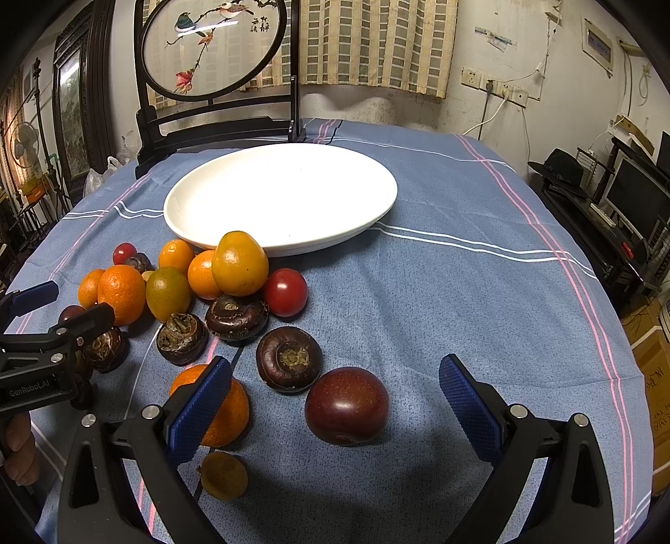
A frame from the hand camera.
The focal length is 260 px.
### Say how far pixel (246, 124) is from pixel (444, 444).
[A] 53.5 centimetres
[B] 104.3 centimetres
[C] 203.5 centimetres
[A] 53.5 centimetres

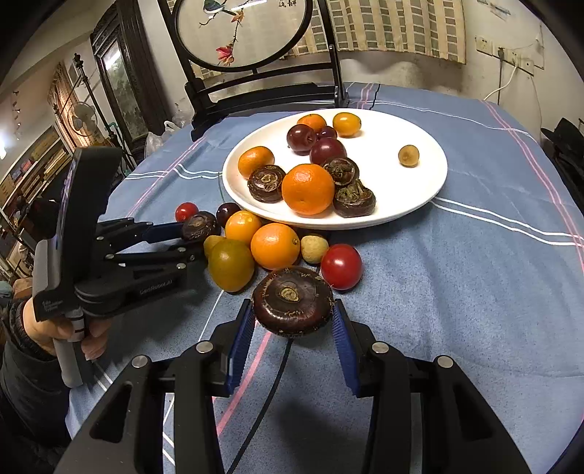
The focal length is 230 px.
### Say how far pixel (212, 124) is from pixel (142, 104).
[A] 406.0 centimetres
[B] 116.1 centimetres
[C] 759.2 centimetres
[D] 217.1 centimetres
[B] 116.1 centimetres

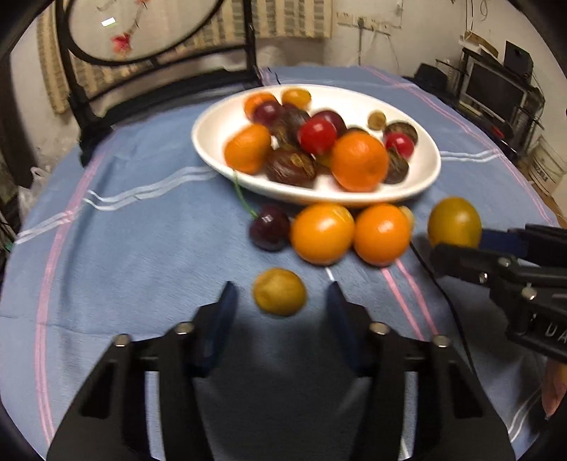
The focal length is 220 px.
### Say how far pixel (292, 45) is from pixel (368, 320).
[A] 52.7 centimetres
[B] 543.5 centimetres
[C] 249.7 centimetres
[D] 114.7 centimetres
[D] 114.7 centimetres

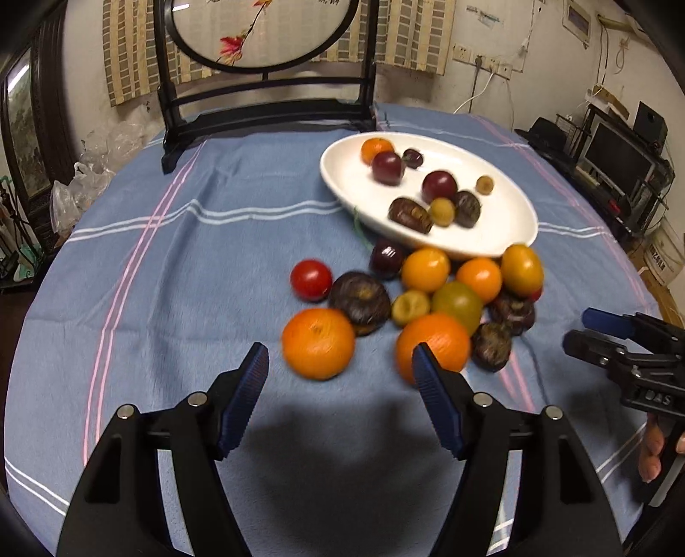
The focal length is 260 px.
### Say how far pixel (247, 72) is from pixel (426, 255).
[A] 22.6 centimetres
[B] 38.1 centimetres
[B] 38.1 centimetres

